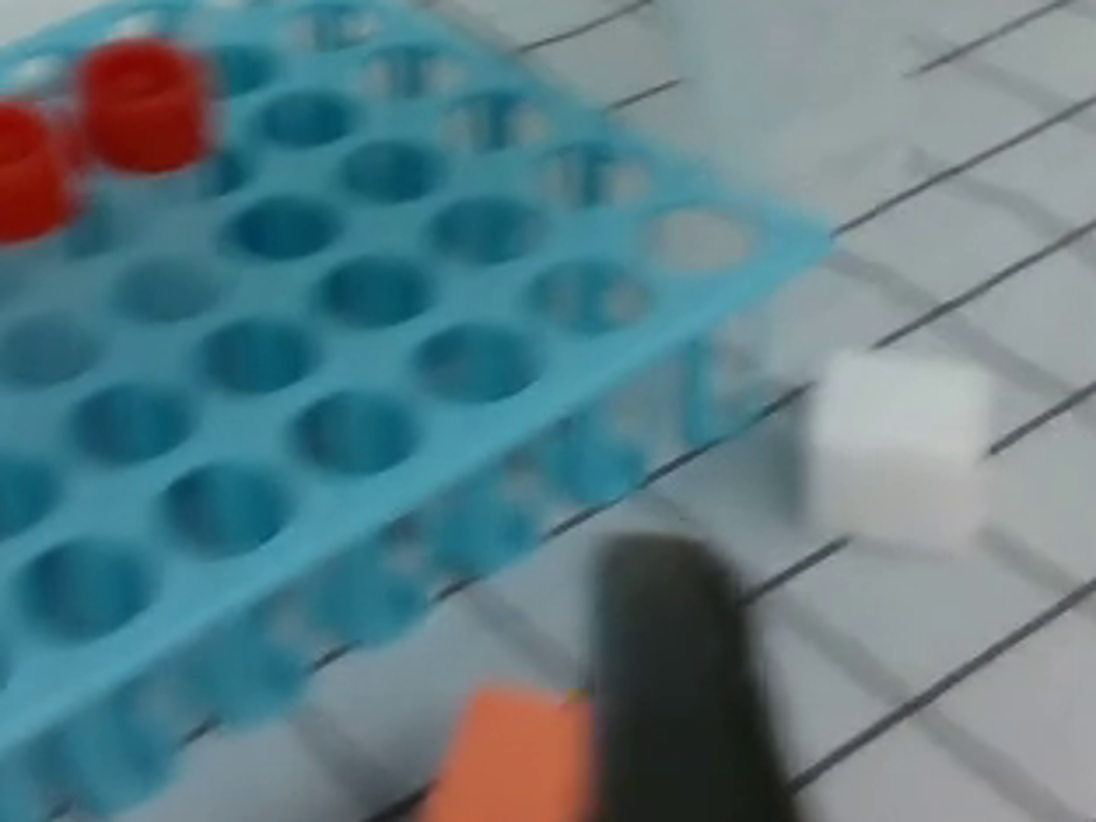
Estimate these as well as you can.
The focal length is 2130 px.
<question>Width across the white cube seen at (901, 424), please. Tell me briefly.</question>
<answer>The width across the white cube seen at (901, 424) works out to 3.6 centimeters.</answer>
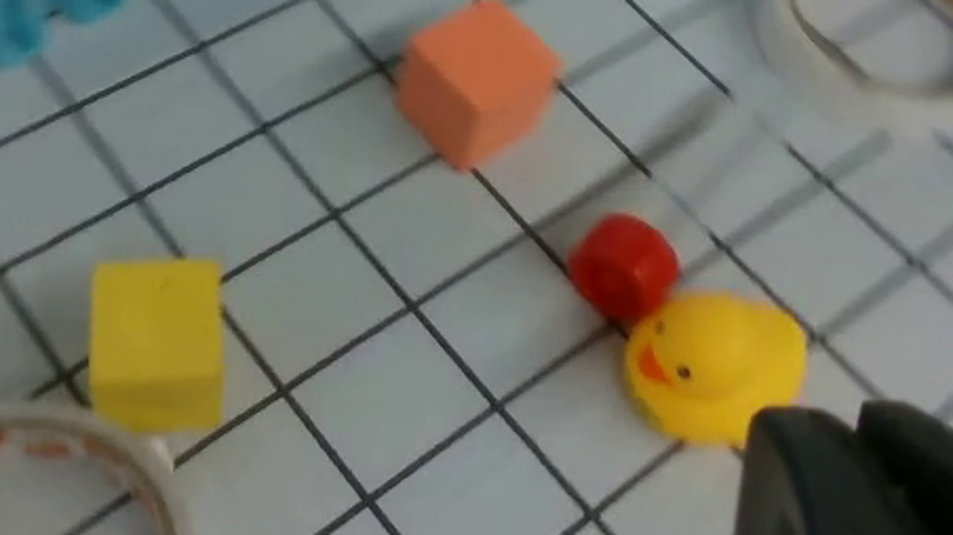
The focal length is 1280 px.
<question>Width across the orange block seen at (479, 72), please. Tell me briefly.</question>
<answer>The width across the orange block seen at (479, 72) works out to 4.8 centimeters.</answer>
